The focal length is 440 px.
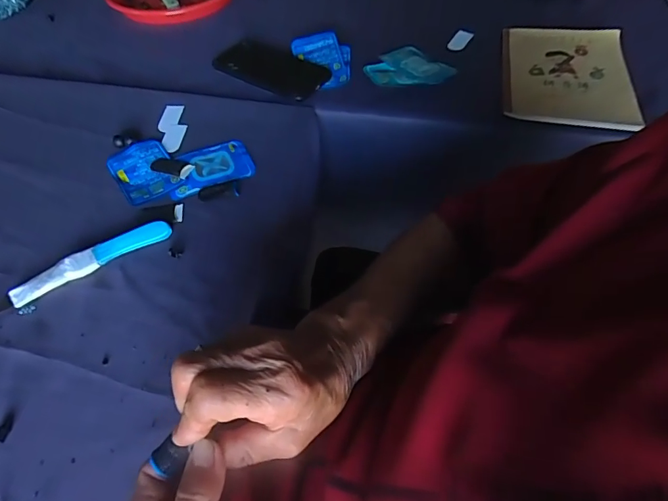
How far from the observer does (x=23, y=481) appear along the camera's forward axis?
0.286 m

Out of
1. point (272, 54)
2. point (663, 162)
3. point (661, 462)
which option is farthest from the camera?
point (272, 54)

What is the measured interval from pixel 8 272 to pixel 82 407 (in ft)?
0.551

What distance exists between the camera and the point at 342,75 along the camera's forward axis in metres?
0.593

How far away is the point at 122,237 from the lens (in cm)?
40.5

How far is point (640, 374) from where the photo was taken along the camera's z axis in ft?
0.538

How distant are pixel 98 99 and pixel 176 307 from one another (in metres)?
0.348

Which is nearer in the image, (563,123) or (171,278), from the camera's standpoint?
(171,278)

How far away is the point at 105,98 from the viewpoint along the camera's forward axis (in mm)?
549

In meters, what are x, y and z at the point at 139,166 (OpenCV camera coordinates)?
(-0.218, -0.095, 0.476)

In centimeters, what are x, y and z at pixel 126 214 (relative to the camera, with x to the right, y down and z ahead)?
(-21.2, -3.7, 43.2)

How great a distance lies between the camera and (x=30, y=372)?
331 millimetres

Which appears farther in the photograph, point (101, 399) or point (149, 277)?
point (149, 277)

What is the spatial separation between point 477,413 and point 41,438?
0.301 m

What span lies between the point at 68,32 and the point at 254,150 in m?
0.461

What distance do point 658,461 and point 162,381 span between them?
301mm

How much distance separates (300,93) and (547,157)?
31.3 centimetres

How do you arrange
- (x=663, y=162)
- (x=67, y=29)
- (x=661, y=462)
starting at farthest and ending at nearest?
(x=67, y=29)
(x=663, y=162)
(x=661, y=462)

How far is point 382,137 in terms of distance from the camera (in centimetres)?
56.8

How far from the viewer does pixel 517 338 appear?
22.0 cm

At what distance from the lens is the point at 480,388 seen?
20.6 cm

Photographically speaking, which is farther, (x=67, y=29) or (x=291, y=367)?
(x=67, y=29)

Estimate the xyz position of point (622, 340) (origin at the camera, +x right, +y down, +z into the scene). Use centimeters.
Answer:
(10.9, 3.4, 18.0)
